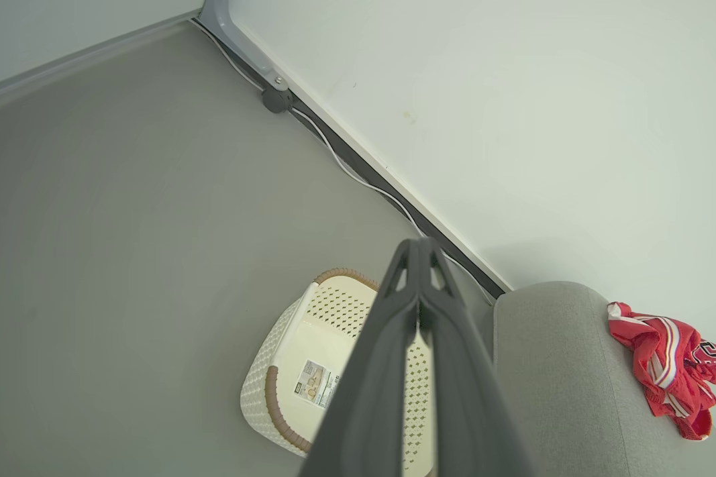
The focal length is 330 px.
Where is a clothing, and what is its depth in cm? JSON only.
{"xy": [668, 361], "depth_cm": 49.4}
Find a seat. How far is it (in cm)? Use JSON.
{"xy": [568, 376], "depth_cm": 51.9}
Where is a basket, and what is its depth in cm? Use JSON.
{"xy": [307, 335], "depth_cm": 48.7}
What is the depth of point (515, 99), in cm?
55.8
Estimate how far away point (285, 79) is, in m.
0.592
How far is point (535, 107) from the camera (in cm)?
55.9
